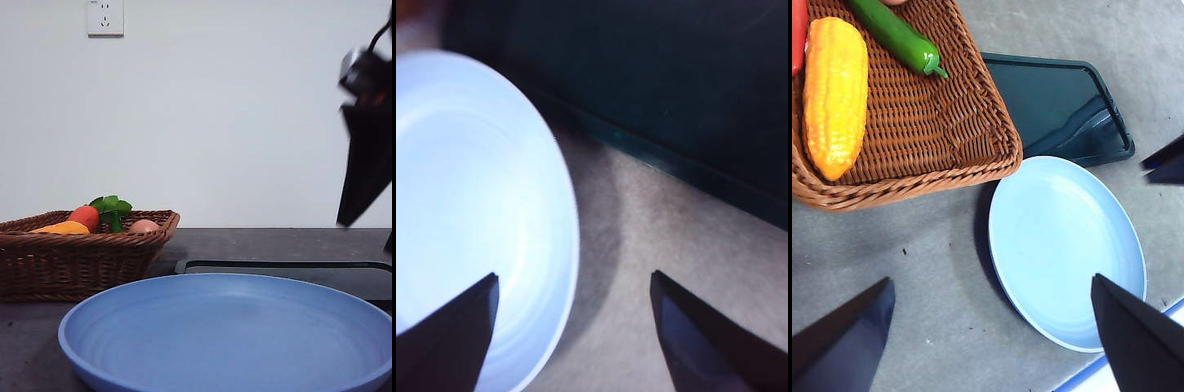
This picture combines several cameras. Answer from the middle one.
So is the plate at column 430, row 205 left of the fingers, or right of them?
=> left
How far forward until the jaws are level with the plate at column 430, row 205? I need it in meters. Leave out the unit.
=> 0.113
